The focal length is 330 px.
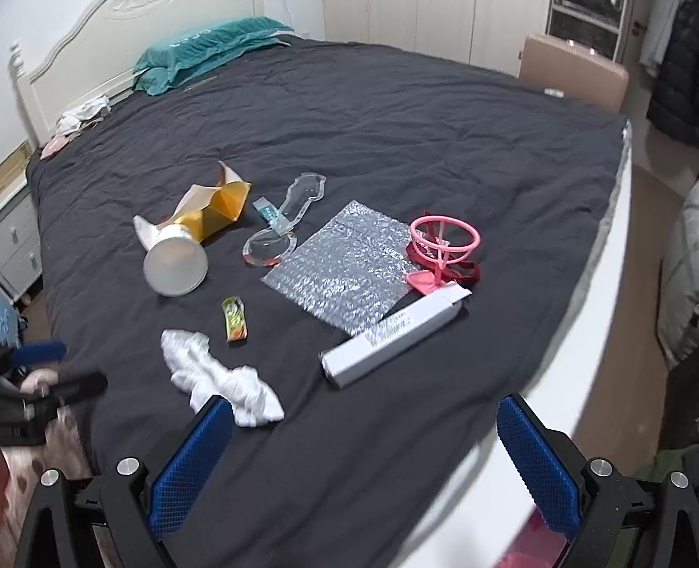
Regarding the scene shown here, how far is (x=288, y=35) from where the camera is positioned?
1405 millimetres

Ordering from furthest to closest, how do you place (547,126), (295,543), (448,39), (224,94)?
(448,39), (224,94), (547,126), (295,543)

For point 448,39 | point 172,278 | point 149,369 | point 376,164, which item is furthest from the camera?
point 448,39

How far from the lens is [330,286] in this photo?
30.4cm

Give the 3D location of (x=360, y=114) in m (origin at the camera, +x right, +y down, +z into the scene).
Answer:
(0.018, -0.346, 0.605)

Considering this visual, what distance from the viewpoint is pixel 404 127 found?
54.9 centimetres

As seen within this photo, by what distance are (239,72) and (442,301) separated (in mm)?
1238

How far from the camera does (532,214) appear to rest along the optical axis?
351 mm

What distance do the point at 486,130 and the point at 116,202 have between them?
2.329 feet

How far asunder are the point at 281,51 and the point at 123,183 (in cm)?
111.4

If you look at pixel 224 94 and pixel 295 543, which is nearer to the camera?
pixel 295 543

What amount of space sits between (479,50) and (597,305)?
5.941ft

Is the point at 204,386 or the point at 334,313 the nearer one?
the point at 204,386

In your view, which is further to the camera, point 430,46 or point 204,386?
point 430,46

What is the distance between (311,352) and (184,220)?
0.226 m

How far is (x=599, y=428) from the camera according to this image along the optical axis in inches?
23.20

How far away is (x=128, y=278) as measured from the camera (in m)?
0.344

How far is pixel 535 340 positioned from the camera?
0.233 meters

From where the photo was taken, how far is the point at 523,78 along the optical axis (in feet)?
3.207

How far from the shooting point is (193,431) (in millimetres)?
81

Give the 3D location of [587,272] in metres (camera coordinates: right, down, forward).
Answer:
(0.250, -0.018, 0.279)

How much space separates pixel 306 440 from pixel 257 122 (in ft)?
2.057

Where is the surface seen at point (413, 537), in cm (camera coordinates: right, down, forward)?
(3.9, 16.1, 16.0)
